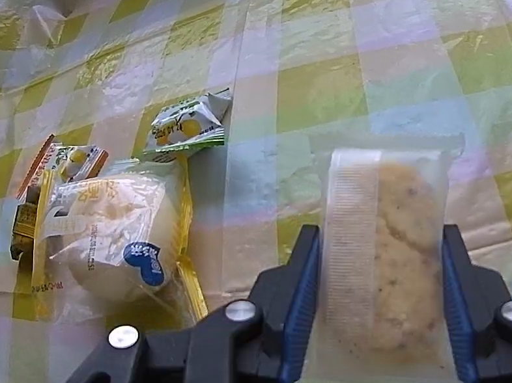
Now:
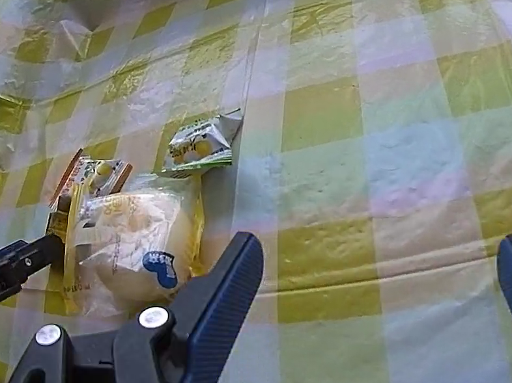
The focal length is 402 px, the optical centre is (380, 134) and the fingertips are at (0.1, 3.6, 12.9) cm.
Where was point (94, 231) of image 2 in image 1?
[67, 221]
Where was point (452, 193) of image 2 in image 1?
[471, 173]
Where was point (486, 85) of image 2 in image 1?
[497, 63]
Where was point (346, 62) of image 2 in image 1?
[344, 40]
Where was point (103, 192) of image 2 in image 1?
[76, 179]
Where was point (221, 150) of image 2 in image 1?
[211, 128]
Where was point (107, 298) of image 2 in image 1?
[82, 299]
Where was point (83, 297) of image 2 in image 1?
[54, 298]
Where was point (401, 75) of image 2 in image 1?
[405, 54]
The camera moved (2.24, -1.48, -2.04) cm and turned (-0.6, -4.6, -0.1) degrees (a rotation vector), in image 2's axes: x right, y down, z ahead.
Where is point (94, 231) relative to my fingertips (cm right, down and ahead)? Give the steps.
Same point in image 1: (67, 221)
Lens distortion: too large to triangulate
Depth ~ 18.3 cm
Right of the camera ~ -16.4 cm
Down from the camera ~ 5.6 cm
From the fingertips = (right, down, depth) - fingertips = (-16.4, 5.6, 18.3) - (0.1, 3.6, 12.9) = (-16.5, 2.0, 5.4) cm
Between the fingers? no
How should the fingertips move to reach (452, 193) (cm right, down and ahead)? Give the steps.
Same point in image 1: (471, 173)
Lens distortion: small
Corrected for the turn = (471, 173) rotated by (0.6, 4.6, 0.1) degrees = (505, 170)
Parallax in x = 505 - 452 = 53 px
Pixels from centre = 505 - 380 = 125 px
Depth = (focal length * move right - pixels from centre * move ahead) / parallax = (402 * 2.24 - 125 * (-2.04)) / 53 = (900.48 - (-255)) / 53 = 1155.48 / 53 = 21.8 cm
Right of the camera = (x - centre x) * depth / focal length = (452 - 380) * 21.8 / 402 = 3.9 cm
Down from the camera = (y - centre y) * depth / focal length = (193 - 134) * 21.8 / 402 = 3.2 cm
From the fingertips = (right, down, depth) - fingertips = (3.9, 3.2, 21.8) - (0.1, 3.6, 12.9) = (3.8, -0.4, 8.9) cm
Between the fingers? no
